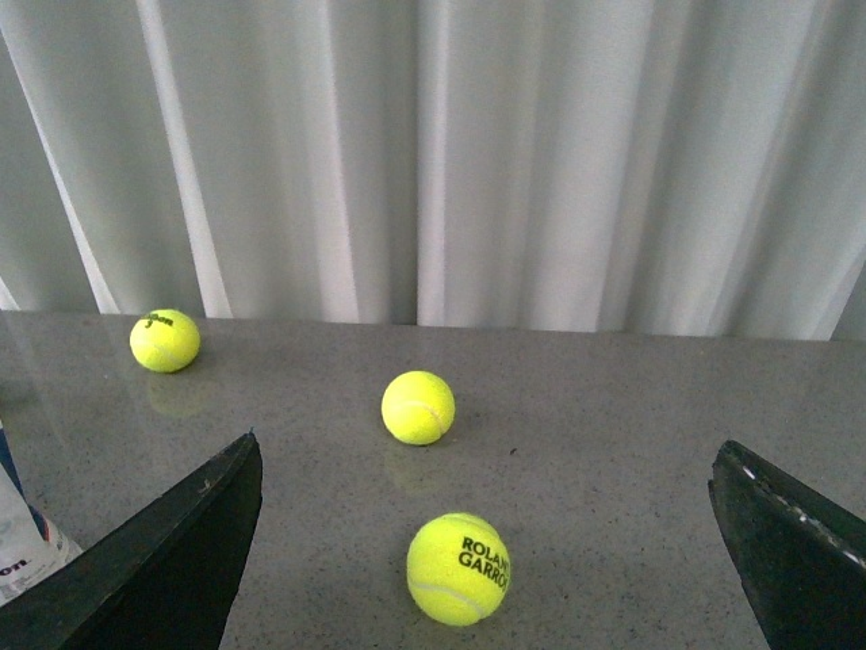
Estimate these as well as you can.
Prompt: Tell me the gap between the fingertips and the ball at (458, 565). Answer in centimetres. Round it.
Response: 26

